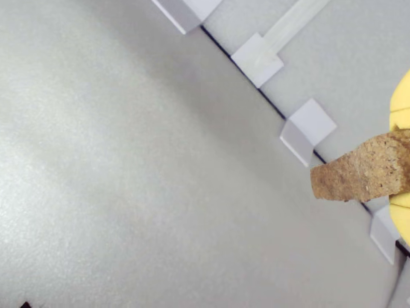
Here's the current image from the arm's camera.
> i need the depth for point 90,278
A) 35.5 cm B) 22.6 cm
A)
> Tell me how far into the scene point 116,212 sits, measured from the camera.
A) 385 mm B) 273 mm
A)
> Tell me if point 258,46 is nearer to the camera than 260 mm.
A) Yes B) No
B)
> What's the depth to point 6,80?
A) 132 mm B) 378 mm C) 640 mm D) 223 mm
B)
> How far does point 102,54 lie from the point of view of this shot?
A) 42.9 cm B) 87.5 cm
A)
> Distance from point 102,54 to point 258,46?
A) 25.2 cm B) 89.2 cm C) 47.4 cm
A)
